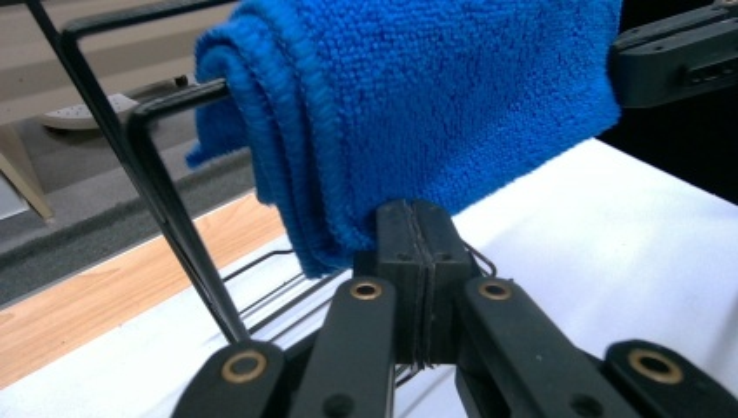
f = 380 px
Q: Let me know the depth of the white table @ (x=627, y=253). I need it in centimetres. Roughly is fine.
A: 39
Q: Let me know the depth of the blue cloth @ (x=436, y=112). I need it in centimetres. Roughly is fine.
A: 12
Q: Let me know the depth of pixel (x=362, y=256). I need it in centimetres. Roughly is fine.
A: 9
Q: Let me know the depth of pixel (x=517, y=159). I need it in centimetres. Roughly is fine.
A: 14
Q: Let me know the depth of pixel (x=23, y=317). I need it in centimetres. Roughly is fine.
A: 33
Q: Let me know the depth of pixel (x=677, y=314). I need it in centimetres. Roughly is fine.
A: 34
